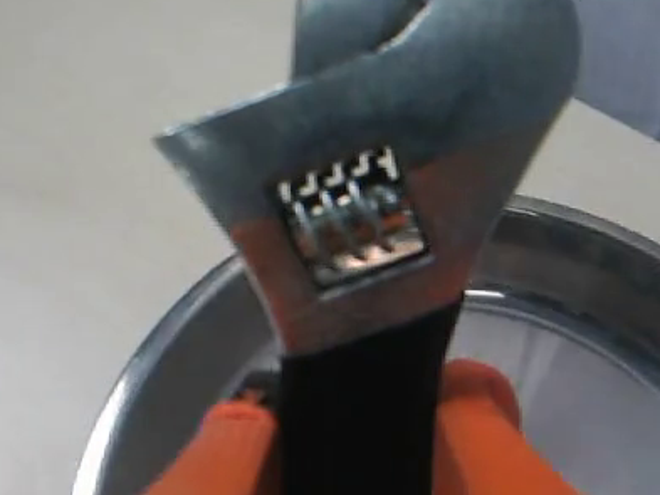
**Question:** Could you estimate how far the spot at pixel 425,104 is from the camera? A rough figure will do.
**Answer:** around 9 cm

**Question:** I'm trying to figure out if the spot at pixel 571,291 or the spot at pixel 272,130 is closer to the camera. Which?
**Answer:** the spot at pixel 272,130

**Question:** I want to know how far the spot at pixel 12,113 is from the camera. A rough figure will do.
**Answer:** around 40 cm

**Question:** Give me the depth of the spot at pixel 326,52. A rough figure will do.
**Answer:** around 9 cm

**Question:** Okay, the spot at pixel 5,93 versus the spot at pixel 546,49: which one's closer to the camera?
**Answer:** the spot at pixel 546,49

